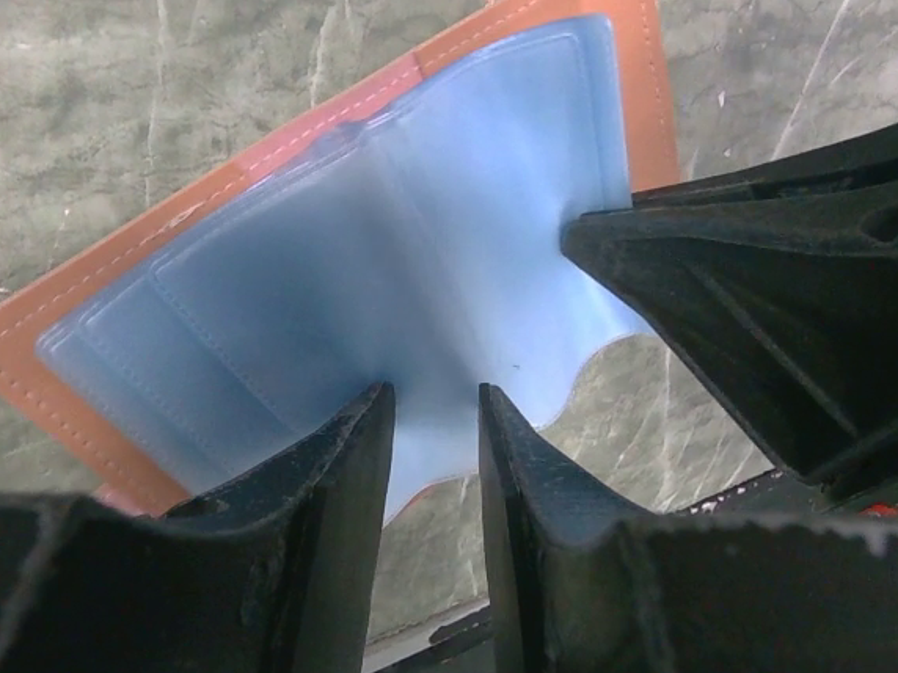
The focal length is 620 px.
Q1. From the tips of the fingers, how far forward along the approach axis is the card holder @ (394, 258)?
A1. 1.8 cm

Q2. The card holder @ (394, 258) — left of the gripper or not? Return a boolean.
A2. True

